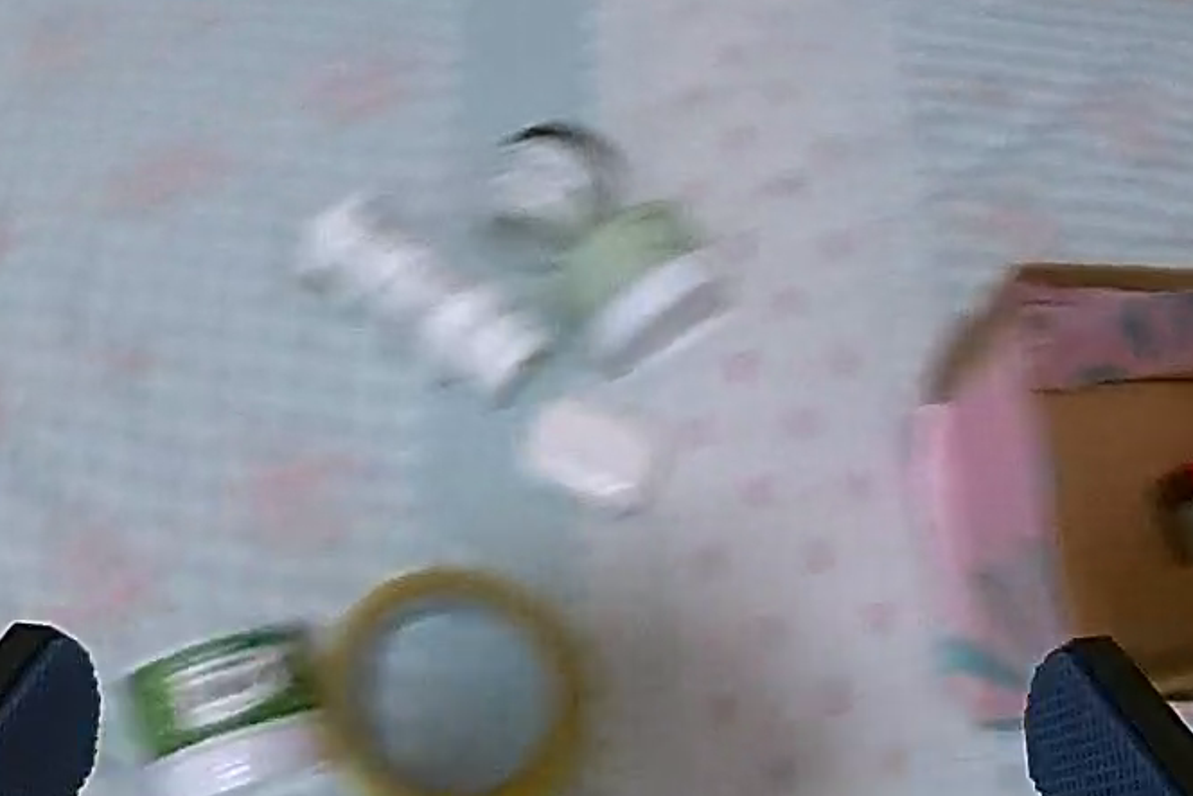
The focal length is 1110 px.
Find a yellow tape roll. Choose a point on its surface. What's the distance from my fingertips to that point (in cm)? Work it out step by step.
Where the fingertips would meet: at (561, 640), depth ~ 13.1 cm
Yellow tape roll: at (421, 592), depth ~ 44.1 cm
Ahead = object depth - fingertip depth = 44.1 - 13.1 = 31.0 cm
Right of the fingertips ~ -5.7 cm
Down from the fingertips ~ 6.3 cm
Total distance = sqrt(ahead**2 + right**2 + down**2) = sqrt(31.0**2 + (-5.7)**2 + 6.3**2) = 32.1 cm
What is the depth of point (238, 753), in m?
0.37
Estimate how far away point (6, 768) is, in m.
0.09
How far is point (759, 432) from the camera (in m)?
0.50
